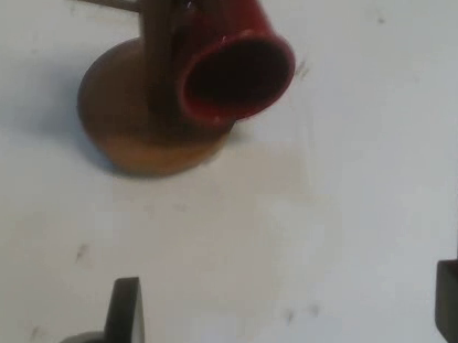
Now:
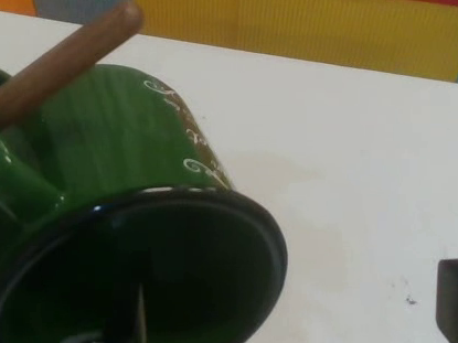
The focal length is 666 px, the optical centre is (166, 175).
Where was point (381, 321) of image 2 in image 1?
[360, 34]
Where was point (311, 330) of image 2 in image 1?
[314, 39]
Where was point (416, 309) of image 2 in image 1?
[383, 27]
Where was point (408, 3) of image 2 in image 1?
out of view
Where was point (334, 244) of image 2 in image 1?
out of view
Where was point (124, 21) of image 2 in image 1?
out of view
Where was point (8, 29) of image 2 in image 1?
out of view
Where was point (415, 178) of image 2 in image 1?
out of view
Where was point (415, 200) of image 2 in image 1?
out of view
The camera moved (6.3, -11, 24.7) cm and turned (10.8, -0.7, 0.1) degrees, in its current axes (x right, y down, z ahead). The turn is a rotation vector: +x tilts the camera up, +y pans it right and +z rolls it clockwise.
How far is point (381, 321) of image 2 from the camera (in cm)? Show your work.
Match in image 1: (360, 34)
Lens distortion: small
Corrected for the turn = (360, 34) rotated by (-10.8, 0.7, -0.1) degrees = (364, 161)
Parallax in y = 161 − 321 = -160 px
Pixels from centre = 161 − 175 = -14 px
Depth = (focal length × move down − pixels from centre × move ahead) ÷ parallax = (666 × (-11) − (-14) × 24.7) ÷ (-160) = (-7326 − (-345.8)) ÷ (-160) = -6980.2 ÷ (-160) = 43.6 cm
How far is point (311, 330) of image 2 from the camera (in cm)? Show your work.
Match in image 1: (314, 39)
Lens distortion: small
Corrected for the turn = (314, 39) rotated by (-10.8, 0.7, -0.1) degrees = (319, 166)
Parallax in y = 166 − 330 = -164 px
Pixels from centre = 166 − 175 = -9 px
Depth = (focal length × move down − pixels from centre × move ahead) ÷ parallax = (666 × (-11) − (-9) × 24.7) ÷ (-164) = (-7326 − (-222.3)) ÷ (-164) = -7103.7 ÷ (-164) = 43.3 cm
